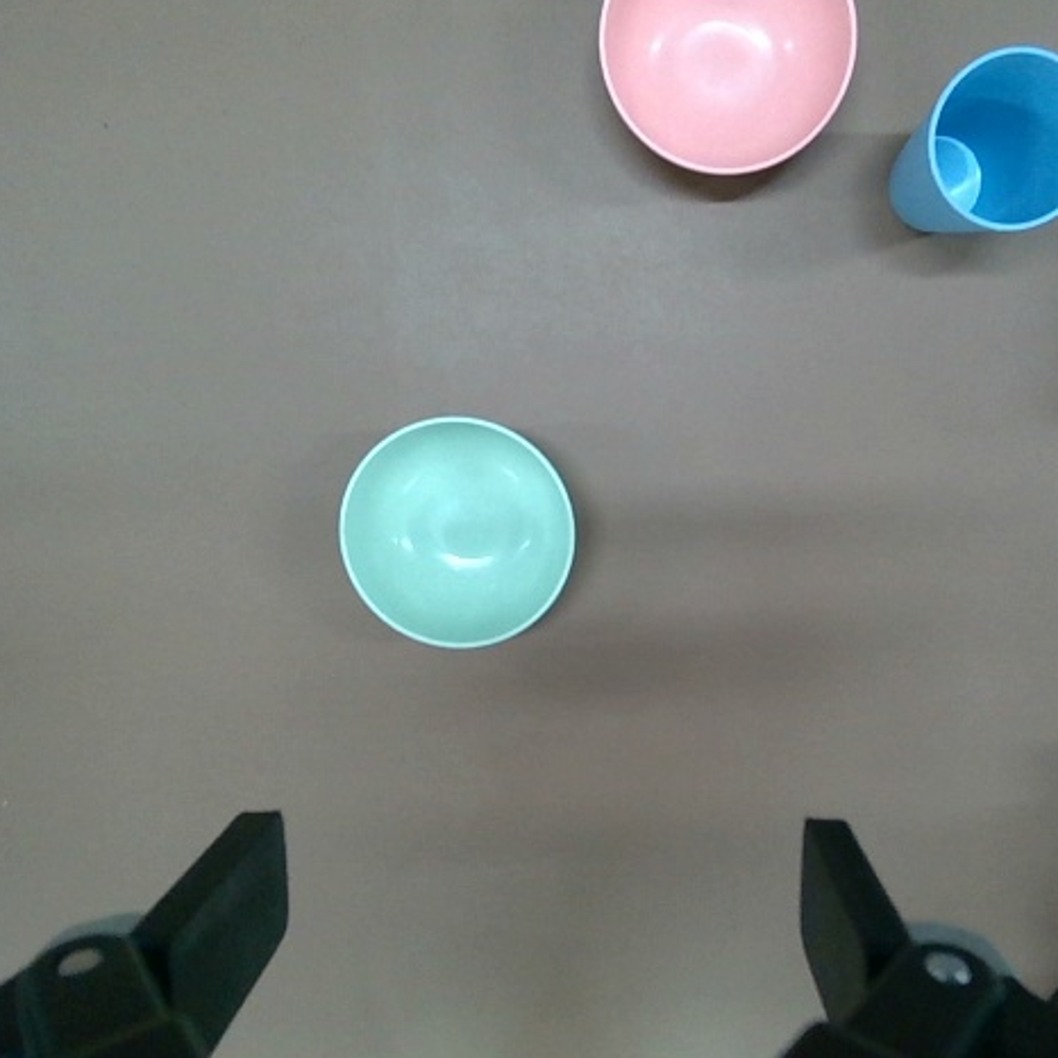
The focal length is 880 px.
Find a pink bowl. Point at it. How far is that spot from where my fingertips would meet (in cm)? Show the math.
Where the fingertips would meet: at (551, 836), depth ~ 16.4 cm
Pink bowl: at (727, 60), depth ~ 49.4 cm
Ahead = object depth - fingertip depth = 49.4 - 16.4 = 33.0 cm
Right of the fingertips ~ 7.7 cm
Down from the fingertips ~ -31.8 cm
Distance = sqrt(ahead**2 + right**2 + down**2) = sqrt(33.0**2 + 7.7**2 + (-31.8)**2) = 46.5 cm
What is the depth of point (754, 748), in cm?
57.8
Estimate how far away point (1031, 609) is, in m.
0.562
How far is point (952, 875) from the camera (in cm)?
59.3
